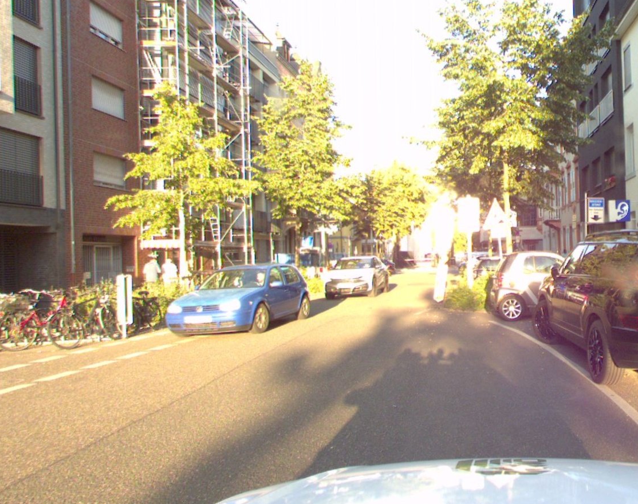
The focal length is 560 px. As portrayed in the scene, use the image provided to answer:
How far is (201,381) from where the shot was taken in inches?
303

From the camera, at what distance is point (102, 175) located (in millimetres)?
24320

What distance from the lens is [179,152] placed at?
56.6 ft

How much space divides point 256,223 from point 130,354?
1106 inches

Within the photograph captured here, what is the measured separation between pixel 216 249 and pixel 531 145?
69.6 feet

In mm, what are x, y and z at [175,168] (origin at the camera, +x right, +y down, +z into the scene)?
(-3652, -2315, 17607)

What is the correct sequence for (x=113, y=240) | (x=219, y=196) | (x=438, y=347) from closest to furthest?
(x=438, y=347) < (x=219, y=196) < (x=113, y=240)

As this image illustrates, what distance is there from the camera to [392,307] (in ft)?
55.4

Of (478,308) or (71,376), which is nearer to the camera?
(71,376)

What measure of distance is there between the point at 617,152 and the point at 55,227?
2053 cm

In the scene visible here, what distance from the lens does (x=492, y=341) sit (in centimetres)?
891

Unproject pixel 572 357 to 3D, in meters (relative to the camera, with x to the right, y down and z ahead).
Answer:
(3.50, 1.48, 7.10)

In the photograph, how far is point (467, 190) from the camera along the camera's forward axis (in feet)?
78.9

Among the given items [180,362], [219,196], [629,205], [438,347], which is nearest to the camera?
[438,347]

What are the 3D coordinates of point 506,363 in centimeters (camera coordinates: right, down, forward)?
(245, 146, 695)

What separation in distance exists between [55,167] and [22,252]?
9.67 feet

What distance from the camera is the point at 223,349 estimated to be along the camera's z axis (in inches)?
407

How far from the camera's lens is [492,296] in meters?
14.6

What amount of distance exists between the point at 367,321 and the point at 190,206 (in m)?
8.10

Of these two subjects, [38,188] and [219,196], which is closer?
[219,196]

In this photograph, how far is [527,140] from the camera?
15124 mm

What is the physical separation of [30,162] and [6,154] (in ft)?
2.95
